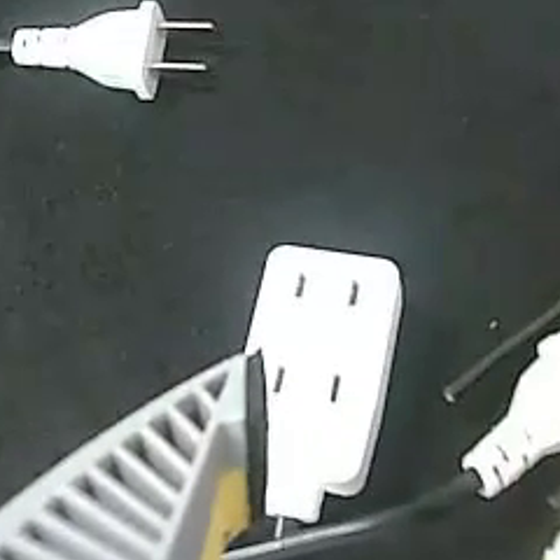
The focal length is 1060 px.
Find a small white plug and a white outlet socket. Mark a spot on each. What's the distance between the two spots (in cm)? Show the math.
Small white plug: pixel (537, 416), depth: about 22.1 cm
White outlet socket: pixel (325, 367), depth: about 22.1 cm
Difference across the image: about 4.5 cm
Depth difference = 22.1 - 22.1 = 0.0 cm
Distance = sqrt(difference across the image^2 + depth difference^2) = sqrt(4.5^2 + 0.0^2) = 4.5 cm
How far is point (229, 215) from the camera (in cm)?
26.0
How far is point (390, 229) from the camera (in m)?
0.258
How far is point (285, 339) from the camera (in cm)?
22.5
